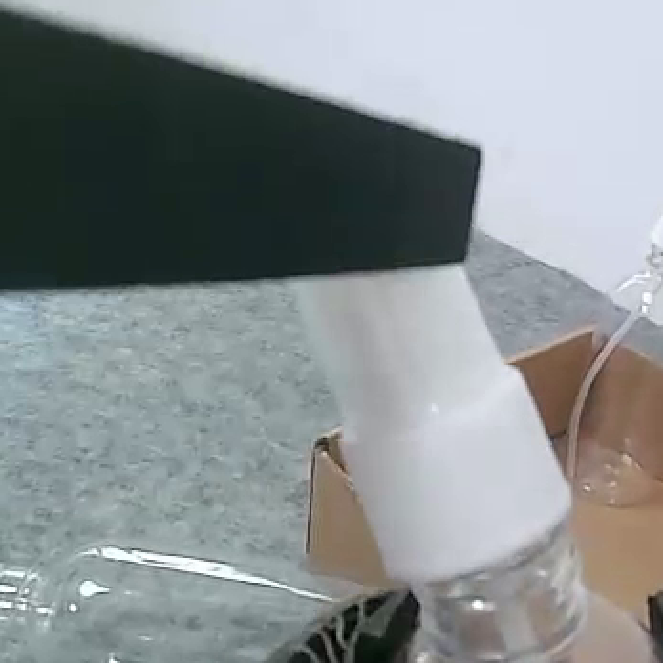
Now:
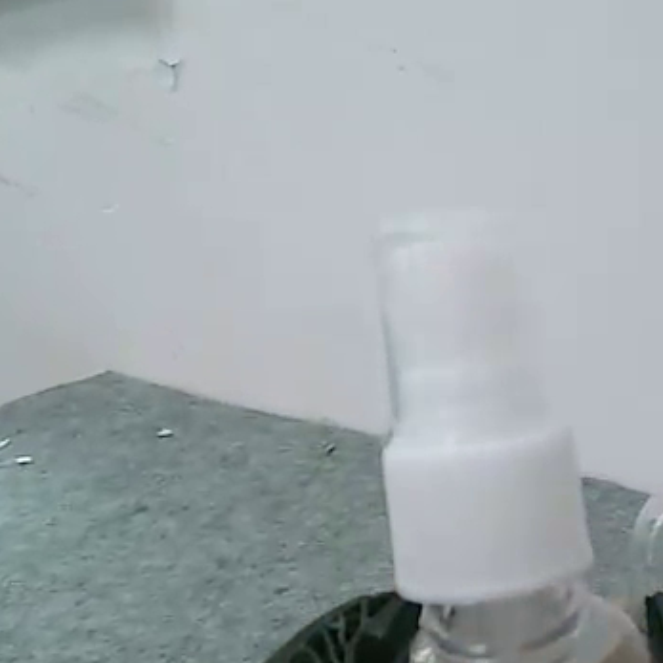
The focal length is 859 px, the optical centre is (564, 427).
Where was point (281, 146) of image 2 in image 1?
out of view
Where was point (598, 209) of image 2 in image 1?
[631, 77]
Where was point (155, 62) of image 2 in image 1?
out of view
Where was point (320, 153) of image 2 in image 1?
out of view
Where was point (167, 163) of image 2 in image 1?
out of view
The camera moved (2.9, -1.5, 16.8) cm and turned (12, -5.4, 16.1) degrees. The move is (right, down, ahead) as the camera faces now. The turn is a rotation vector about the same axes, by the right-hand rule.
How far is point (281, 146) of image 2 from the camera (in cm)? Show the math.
In image 1: out of view, so can't triangulate
Depth: about 41.5 cm
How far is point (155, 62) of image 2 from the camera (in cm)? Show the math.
In image 1: out of view, so can't triangulate
Depth: about 44.1 cm
